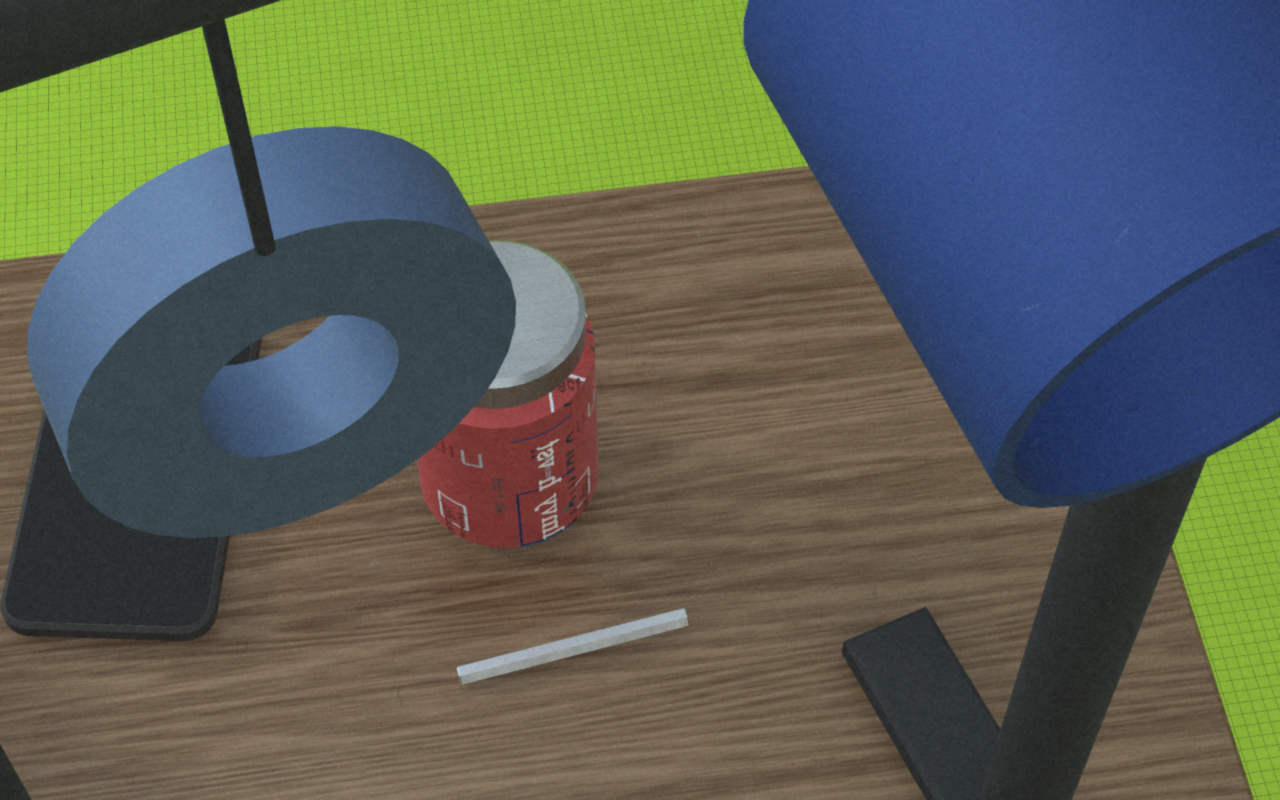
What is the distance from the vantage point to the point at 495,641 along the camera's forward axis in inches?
28.43

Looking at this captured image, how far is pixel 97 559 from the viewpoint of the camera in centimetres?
73.0

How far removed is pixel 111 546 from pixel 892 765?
26.3 centimetres

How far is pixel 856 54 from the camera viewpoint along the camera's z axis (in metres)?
0.297

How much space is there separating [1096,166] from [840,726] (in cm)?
45.2

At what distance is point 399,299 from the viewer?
0.330 m

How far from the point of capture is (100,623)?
2.352 ft

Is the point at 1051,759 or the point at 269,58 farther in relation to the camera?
the point at 269,58

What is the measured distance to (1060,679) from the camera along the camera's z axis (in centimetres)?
56.2

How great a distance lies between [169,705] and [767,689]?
0.625ft

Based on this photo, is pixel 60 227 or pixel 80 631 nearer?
pixel 80 631

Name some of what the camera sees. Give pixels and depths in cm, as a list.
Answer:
- jar (525, 420): 67.5 cm

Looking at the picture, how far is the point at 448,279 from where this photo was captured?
33.2 centimetres

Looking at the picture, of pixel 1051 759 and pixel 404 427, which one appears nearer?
pixel 404 427

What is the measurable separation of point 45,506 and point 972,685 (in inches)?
12.17

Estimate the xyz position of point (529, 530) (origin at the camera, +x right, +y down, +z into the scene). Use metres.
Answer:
(-0.036, 0.043, 0.727)

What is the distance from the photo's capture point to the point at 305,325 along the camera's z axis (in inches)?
31.17

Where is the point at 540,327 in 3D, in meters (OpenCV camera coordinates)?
(-0.030, -0.022, 0.670)
